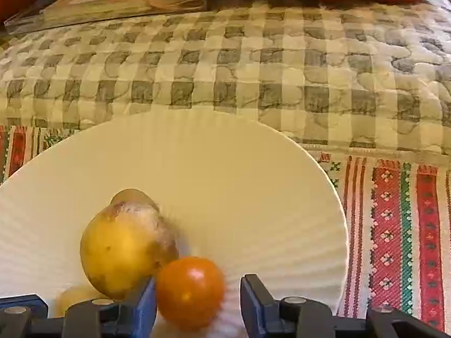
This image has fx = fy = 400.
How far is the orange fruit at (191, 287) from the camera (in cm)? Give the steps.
True size ~ 3.4 cm
Edges: (191, 256), (191, 331)
Size in the image = 331 - 256 = 75 px
Distance = focal length * true size / size in the image = 400 * 3.4 / 75 = 18.1 cm
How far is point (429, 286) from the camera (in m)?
0.188
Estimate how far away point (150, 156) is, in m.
0.260
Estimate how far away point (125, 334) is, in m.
0.092
